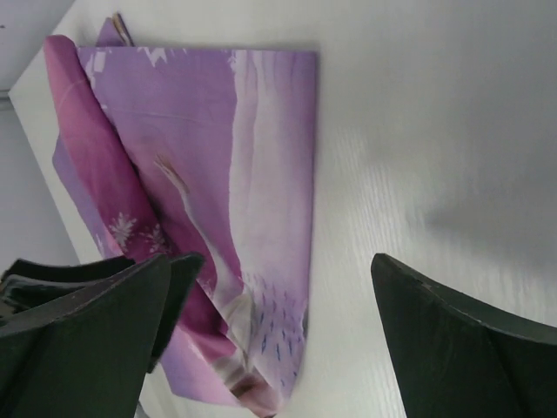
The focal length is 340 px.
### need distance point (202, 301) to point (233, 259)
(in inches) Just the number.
3.0

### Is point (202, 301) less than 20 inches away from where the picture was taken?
Yes

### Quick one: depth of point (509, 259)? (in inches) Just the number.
5.1

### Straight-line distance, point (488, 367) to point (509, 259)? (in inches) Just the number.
3.1

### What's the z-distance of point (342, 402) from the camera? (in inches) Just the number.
9.3

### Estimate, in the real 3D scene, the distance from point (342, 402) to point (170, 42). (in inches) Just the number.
10.7

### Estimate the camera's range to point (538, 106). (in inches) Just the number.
4.3

